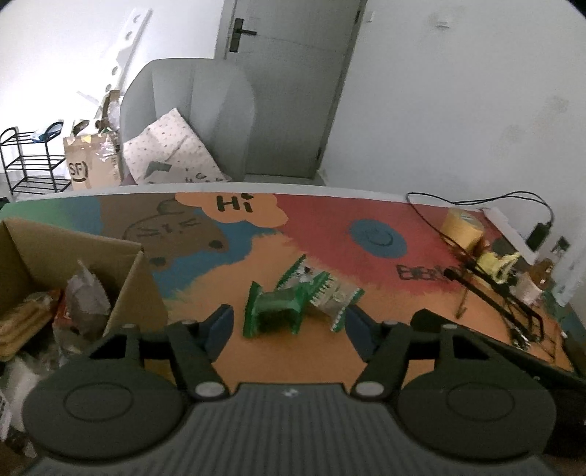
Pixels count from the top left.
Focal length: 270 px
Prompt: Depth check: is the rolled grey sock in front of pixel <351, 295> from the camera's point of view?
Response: can't see any rolled grey sock

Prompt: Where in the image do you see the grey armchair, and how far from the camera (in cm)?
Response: <190, 113>, 82 centimetres

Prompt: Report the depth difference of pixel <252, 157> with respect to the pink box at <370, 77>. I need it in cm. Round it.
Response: not in view

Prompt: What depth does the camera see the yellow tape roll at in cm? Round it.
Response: around 40 centimetres

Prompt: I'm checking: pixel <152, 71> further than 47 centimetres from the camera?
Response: yes

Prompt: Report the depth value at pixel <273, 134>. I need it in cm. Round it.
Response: around 180 centimetres

